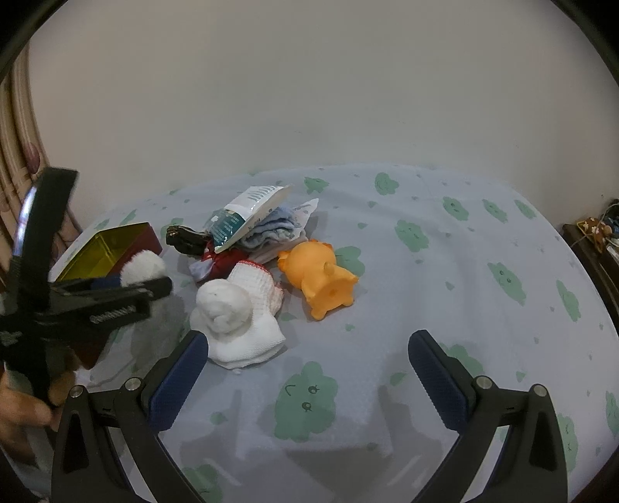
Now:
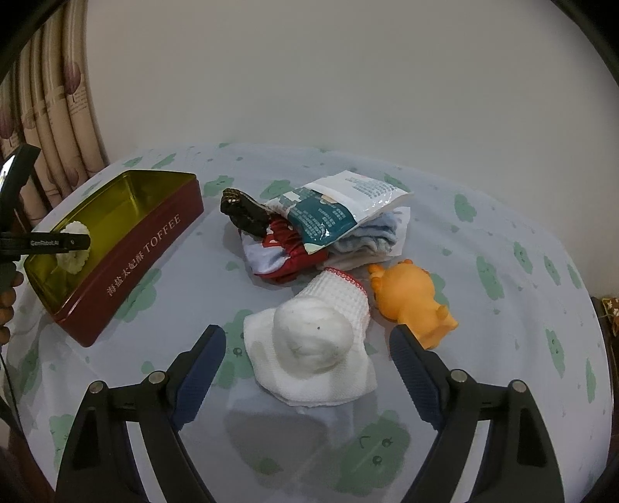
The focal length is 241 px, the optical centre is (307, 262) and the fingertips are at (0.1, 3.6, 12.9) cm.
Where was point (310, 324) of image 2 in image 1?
[210, 293]
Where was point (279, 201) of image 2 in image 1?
[208, 225]
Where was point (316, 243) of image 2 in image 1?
[221, 245]
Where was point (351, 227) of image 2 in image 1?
[241, 227]
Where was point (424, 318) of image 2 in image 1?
[317, 279]
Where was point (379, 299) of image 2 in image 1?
[287, 275]
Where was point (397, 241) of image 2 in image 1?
[295, 227]
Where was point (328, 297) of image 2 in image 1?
[237, 280]
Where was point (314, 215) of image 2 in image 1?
[220, 226]
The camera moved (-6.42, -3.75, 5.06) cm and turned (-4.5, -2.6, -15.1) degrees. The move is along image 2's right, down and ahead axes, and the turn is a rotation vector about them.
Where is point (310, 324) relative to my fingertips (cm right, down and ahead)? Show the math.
Same point in image 1: (210, 293)
Lens distortion: too large to triangulate
Depth by eye: about 11.3 cm
Right of the camera = (x - centre x) * depth / focal length = (310 - 307) * 11.3 / 241 = 0.1 cm
Down from the camera = (y - centre y) * depth / focal length = (324 - 262) * 11.3 / 241 = 2.9 cm
Offset = (right, down, depth) - fingertips = (0.1, 2.9, 11.3) - (0.1, 3.6, 12.9) = (0.0, -0.7, -1.6) cm
Would the fingertips close on that exact spot? maybe
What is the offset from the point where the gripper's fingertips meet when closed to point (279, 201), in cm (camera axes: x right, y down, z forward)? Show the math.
Same point in image 1: (208, 225)
Lens distortion: too large to triangulate
Depth by eye: about 22.1 cm
Right of the camera: about -2.7 cm
Down from the camera: about -5.8 cm
Offset = (right, down, depth) - fingertips = (-2.7, -5.8, 22.1) - (0.1, 3.6, 12.9) = (-2.8, -9.4, 9.2) cm
Would the fingertips close on that exact spot? no
